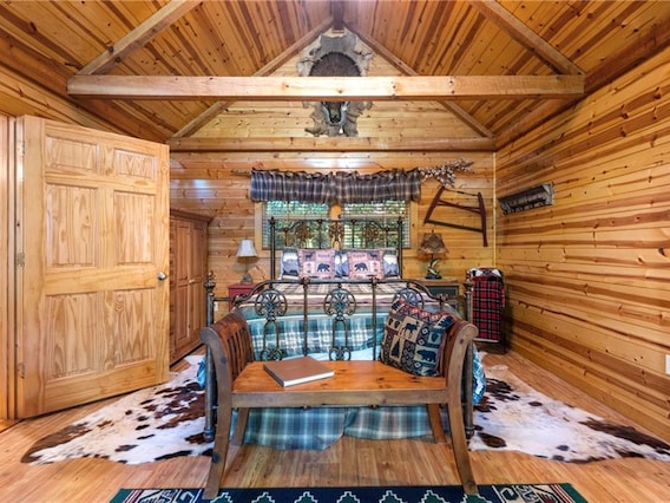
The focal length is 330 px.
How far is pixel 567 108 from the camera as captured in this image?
3.05 meters

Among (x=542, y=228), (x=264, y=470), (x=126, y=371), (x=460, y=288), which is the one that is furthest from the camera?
(x=460, y=288)

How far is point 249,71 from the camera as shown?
4190 millimetres

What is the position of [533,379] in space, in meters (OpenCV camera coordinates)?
(1.85, 1.19, 2.99)

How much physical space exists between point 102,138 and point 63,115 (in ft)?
1.90

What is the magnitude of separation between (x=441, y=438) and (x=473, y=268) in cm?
276

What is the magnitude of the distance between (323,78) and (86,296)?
265 centimetres

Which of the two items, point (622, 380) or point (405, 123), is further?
point (405, 123)

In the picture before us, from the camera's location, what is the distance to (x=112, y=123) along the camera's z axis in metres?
3.50

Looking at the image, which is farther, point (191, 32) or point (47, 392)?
point (191, 32)

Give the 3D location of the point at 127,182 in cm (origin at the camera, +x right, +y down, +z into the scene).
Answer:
(-174, -58, 279)

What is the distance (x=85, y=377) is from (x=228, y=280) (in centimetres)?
219

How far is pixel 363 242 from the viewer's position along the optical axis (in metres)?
4.59

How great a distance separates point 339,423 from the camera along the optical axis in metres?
2.05

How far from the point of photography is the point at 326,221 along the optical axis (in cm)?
457

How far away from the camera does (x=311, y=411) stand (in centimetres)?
203

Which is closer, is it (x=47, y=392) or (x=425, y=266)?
(x=47, y=392)

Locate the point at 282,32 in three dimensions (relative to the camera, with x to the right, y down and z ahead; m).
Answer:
(-0.62, -2.62, 3.92)

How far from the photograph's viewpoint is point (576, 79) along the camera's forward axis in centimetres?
280

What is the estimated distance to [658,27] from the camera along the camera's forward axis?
2.09 meters

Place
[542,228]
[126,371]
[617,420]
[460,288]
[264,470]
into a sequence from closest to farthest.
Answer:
1. [264,470]
2. [617,420]
3. [126,371]
4. [542,228]
5. [460,288]

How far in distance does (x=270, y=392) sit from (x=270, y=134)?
12.6 ft

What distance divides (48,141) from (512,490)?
3690mm
